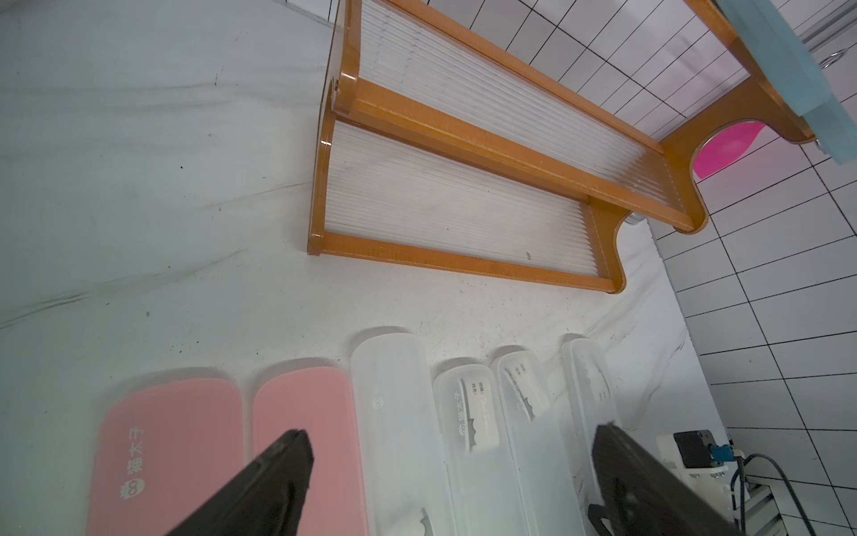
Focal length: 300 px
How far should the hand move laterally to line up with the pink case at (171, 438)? Approximately 0.183 metres left.
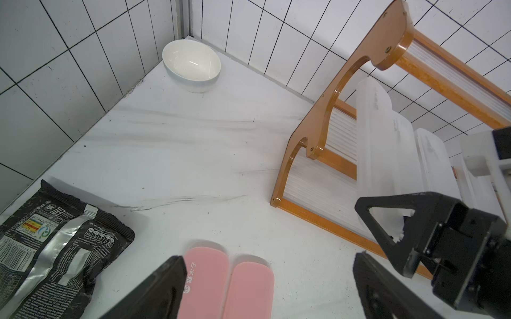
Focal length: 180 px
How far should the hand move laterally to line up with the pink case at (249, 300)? Approximately 0.024 metres left.
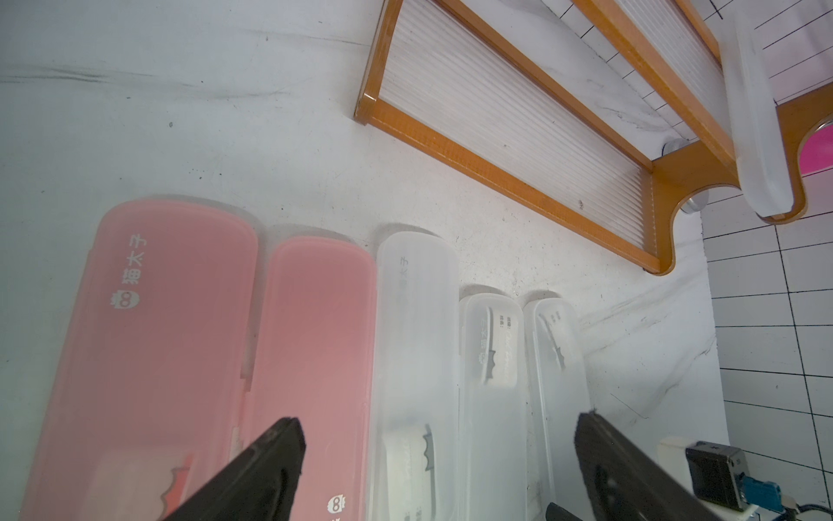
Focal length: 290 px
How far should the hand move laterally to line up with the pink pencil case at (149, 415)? Approximately 0.147 metres left.
